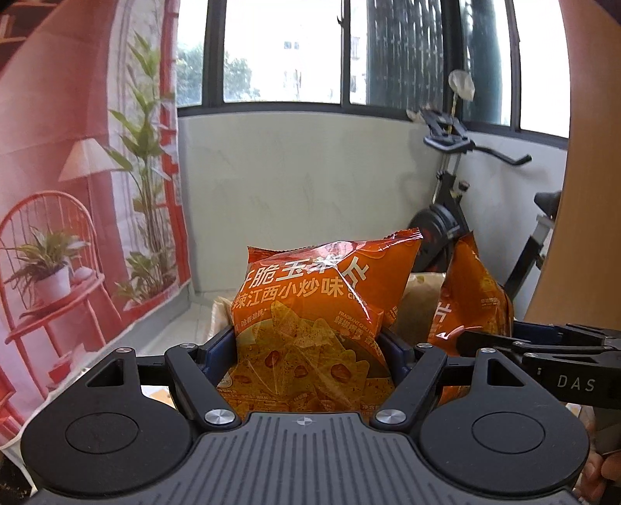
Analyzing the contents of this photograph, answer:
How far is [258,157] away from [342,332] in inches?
55.28

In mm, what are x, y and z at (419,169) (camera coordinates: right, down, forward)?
(651, -546, 1541)

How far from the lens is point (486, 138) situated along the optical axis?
46.25 inches

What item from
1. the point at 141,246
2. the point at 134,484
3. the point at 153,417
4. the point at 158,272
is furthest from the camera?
the point at 158,272

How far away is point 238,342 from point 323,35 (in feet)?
5.805

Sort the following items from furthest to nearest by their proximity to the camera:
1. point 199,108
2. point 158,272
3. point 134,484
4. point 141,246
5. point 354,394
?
point 199,108 > point 158,272 > point 141,246 > point 354,394 > point 134,484

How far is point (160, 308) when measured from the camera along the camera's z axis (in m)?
1.192

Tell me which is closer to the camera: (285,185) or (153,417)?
(153,417)

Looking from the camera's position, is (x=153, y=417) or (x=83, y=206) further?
(x=83, y=206)

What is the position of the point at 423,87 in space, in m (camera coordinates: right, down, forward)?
(0.741, -1.120, 1.507)

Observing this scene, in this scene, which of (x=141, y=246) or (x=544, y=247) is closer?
(x=544, y=247)

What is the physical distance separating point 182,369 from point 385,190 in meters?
1.626

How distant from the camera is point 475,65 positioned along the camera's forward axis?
1265mm

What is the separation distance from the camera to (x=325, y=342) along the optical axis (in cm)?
12.0

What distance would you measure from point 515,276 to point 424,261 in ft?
1.900

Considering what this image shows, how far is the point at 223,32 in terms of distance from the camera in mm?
1169

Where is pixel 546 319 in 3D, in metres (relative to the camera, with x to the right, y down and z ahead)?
(0.513, 0.122, 0.459)

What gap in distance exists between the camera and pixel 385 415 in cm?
6.1

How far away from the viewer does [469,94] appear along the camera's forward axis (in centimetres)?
128.7

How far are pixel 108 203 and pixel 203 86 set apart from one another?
89.7 cm

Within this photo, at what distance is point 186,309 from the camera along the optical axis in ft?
4.625

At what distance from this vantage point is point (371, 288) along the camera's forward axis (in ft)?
0.452

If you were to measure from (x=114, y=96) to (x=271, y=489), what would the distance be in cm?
113.1
